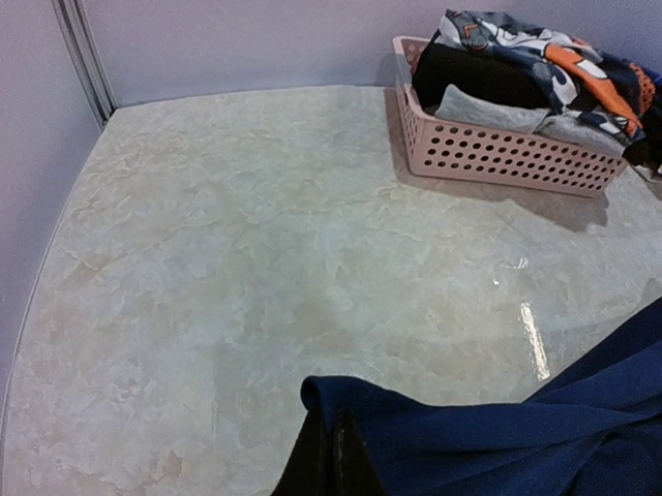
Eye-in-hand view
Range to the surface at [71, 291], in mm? 276
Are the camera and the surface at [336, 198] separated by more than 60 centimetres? Nope.
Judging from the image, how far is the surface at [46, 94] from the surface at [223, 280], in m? 0.356
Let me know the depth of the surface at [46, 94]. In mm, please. 326
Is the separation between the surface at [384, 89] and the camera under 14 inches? Nope.
